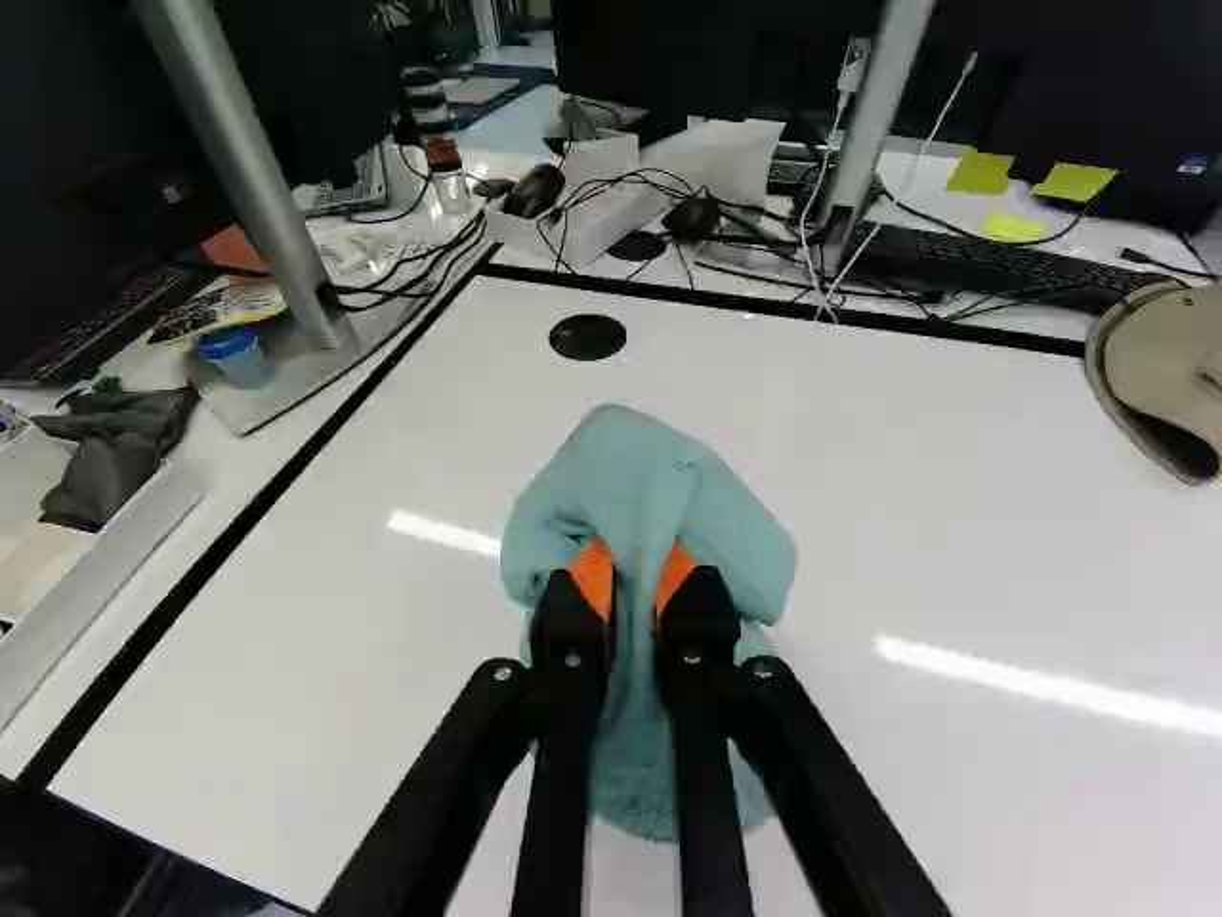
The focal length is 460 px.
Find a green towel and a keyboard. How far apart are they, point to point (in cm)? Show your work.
Green towel: at (631, 482), depth ≈ 15.3 cm
Keyboard: at (913, 258), depth ≈ 56.0 cm
Offset in the image plane ≈ 44.6 cm
Depth offset = 56.0 - 15.3 = 40.7 cm
Total distance = √(offset in the image plane² + depth offset²) = √(44.6² + 40.7²) = 60.4 cm
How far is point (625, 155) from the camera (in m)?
0.655
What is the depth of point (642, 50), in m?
0.525
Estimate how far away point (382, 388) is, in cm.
44.1
